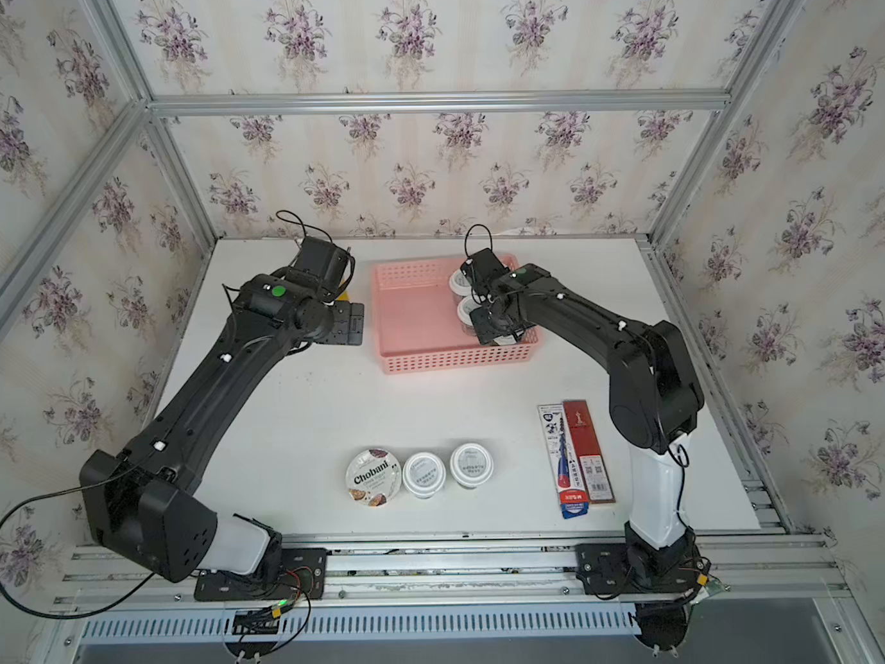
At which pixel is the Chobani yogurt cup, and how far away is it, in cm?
(373, 477), 79.7 cm
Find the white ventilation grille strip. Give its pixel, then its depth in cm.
(557, 625), 71.2 cm
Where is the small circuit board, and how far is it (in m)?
(264, 620), 0.722 m
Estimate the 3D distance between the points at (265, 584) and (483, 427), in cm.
44.7
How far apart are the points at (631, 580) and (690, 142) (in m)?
0.89
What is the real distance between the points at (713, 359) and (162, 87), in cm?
131.5
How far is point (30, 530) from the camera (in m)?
0.69
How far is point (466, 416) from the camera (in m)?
0.92
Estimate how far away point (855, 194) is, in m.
0.74
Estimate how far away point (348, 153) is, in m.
1.08
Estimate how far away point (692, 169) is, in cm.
109.4
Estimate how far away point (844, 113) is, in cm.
75.0
